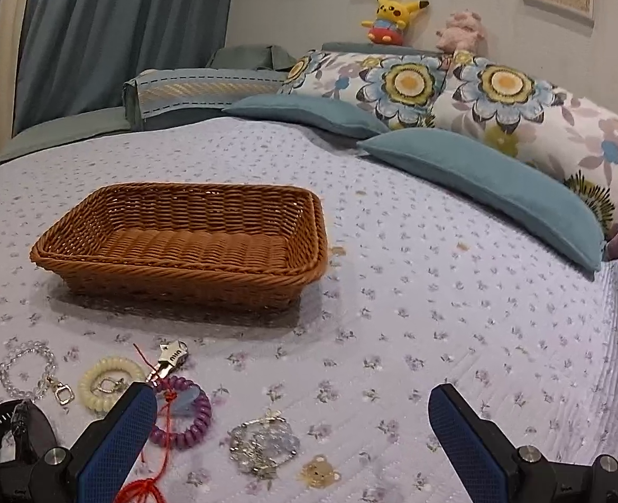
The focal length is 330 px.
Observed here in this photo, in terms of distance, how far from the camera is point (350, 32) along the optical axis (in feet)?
4.402

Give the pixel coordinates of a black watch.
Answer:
(12, 430)

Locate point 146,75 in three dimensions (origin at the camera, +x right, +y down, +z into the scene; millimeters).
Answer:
(-623, -721, 1038)

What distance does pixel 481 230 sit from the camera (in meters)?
0.535

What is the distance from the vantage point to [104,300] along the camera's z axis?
10.65 inches

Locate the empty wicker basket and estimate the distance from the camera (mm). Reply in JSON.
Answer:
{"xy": [186, 244], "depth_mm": 345}

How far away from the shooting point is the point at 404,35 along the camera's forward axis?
3.720 feet

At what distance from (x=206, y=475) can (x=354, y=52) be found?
1432 mm

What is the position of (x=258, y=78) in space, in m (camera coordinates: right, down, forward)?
(-0.216, -0.784, 1.306)

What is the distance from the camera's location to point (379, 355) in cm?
25.3

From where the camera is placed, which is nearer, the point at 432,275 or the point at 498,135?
the point at 432,275

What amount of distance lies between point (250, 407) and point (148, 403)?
0.119 meters

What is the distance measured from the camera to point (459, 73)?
0.828m

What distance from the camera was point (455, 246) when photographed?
479 mm

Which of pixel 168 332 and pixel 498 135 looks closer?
pixel 168 332

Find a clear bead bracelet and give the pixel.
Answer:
(27,369)

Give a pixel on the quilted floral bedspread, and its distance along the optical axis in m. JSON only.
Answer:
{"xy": [429, 342], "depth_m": 0.271}

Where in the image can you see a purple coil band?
[186, 419]

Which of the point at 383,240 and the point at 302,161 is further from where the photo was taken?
the point at 302,161

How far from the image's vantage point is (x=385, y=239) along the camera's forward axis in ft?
1.603

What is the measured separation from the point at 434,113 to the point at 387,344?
85.7 centimetres

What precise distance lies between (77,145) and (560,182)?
1.375 m

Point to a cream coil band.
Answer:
[109, 377]
